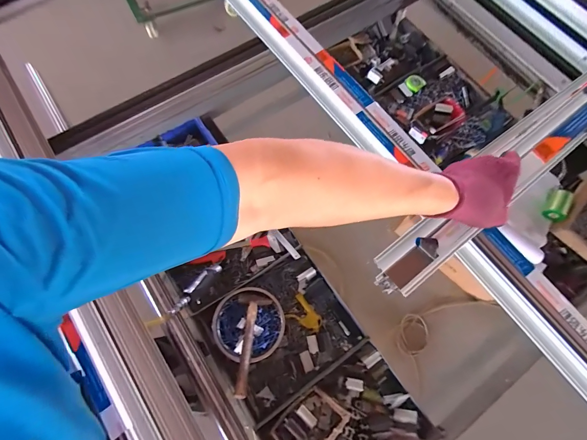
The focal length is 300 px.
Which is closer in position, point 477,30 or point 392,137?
point 392,137

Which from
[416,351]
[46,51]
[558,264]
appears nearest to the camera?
[558,264]

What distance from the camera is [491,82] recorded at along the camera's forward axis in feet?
4.64

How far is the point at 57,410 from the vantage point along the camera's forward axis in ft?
0.79

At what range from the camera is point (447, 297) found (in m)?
1.46

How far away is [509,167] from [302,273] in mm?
664

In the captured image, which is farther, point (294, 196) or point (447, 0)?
point (447, 0)

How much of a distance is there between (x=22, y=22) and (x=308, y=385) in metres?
1.46

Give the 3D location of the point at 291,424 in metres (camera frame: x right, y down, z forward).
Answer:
(-0.006, 0.547, 0.805)

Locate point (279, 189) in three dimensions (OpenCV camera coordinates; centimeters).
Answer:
(-1.2, -2.7, 26.7)

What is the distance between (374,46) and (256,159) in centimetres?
127.2

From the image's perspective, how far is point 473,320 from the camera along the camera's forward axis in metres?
1.30

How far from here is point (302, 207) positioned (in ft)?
0.94

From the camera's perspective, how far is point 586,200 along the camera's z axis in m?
0.99

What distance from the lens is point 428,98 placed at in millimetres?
1191

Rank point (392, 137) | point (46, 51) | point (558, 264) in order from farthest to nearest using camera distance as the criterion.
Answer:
point (46, 51) > point (558, 264) > point (392, 137)

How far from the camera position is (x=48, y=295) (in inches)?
6.89

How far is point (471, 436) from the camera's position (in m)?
1.02

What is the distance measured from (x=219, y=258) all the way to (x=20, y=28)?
3.296 ft

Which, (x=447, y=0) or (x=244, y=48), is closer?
(x=244, y=48)

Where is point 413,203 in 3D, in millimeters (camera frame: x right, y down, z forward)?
(134, -18, 336)

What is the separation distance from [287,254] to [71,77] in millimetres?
1190

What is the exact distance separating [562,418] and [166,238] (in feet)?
4.24
